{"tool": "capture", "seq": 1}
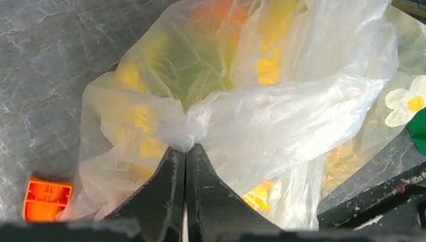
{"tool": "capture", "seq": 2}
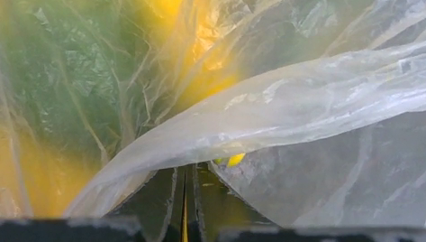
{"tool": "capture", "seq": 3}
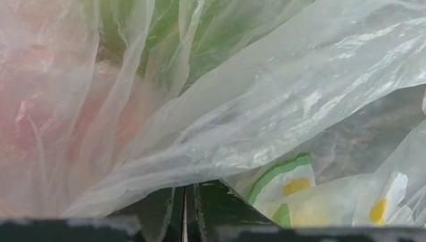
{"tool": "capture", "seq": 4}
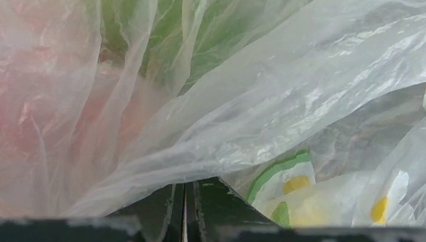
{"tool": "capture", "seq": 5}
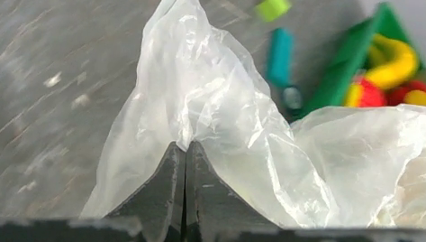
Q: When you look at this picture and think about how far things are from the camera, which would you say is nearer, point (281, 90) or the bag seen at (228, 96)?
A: The bag seen at (228, 96).
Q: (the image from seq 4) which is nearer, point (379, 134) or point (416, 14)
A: Point (416, 14).
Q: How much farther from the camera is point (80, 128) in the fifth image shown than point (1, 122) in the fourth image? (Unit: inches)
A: 5.4 in.
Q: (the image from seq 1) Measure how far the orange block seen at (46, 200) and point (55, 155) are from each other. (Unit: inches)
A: 1.4 in.
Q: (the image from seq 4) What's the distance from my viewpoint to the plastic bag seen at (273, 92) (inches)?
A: 5.3 in.
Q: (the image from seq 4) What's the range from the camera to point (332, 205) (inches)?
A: 7.5 in.
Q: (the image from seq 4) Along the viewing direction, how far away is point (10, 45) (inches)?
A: 5.4 in.
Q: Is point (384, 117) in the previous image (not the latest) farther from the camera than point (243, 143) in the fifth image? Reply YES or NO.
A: YES.
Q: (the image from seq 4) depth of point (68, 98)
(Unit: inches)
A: 5.6 in.
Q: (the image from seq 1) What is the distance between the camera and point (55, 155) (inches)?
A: 11.9 in.
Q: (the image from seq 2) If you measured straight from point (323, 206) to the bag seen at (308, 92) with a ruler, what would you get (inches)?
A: 2.5 in.
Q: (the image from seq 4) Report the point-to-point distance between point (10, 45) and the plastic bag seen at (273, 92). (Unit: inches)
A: 3.8 in.
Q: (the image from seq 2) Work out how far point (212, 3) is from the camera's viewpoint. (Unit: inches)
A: 7.3 in.
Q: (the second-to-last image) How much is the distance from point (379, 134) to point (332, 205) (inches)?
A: 1.7 in.
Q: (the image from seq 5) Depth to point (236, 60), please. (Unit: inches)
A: 6.4 in.
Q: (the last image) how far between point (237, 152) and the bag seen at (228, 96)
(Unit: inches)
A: 0.9 in.
